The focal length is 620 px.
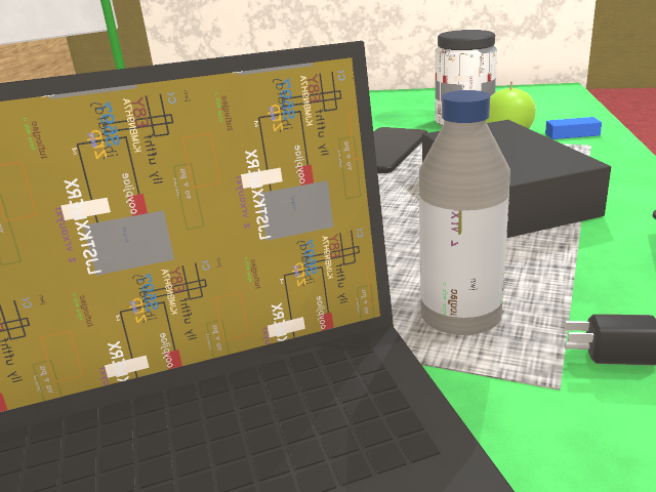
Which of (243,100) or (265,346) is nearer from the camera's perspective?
(243,100)

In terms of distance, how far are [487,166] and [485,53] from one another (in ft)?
1.582

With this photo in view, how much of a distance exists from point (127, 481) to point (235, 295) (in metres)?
0.120

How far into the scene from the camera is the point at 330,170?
38.5 cm

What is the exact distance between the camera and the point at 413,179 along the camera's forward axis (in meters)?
0.698

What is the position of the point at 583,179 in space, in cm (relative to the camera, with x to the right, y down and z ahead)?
(23.3, -6.0, 55.1)

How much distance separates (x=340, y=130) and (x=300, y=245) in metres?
0.076

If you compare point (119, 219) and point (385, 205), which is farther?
point (385, 205)

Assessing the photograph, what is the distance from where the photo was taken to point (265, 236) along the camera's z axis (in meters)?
0.385

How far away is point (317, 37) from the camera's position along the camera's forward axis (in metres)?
1.067

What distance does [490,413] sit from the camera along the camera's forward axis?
36.1 centimetres

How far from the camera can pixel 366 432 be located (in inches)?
13.30

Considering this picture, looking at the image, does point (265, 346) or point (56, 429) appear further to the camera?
point (265, 346)

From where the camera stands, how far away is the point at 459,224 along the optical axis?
0.391 m

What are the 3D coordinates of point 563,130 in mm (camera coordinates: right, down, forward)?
(304, -149, 784)

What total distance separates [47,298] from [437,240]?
0.238m

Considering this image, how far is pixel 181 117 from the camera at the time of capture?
35.3 cm
